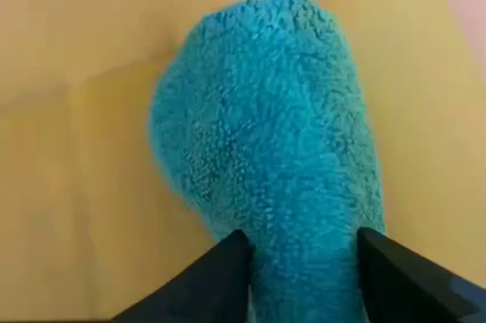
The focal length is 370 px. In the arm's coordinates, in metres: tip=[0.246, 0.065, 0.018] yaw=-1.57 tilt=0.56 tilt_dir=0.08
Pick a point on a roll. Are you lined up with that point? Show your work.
Roll: at (265, 146)
Going straight down, the gripper lands at: (301, 243)
Offset right in the picture ≈ -0.010 m
Offset up in the picture ≈ 0.026 m
Picture right, in the arm's axes = (cos(yaw), sin(yaw)) = (cos(-1.57), sin(-1.57)) = (0.001, -1.000)
Picture up, in the arm's axes = (-sin(yaw), cos(yaw)) = (1.000, 0.001)
Move = offset right * picture right + offset up * picture up = -0.010 * (0.001, -1.000) + 0.026 * (1.000, 0.001) = (0.026, 0.010) m
Goal = tip + move = (0.246, 0.065) + (0.026, 0.010) = (0.272, 0.075) m
Distance to move = sqrt(0.026^2 + 0.010^2) = 0.028 m
Lined up (within 0.02 m)? 0.028 >= 0.02, so no
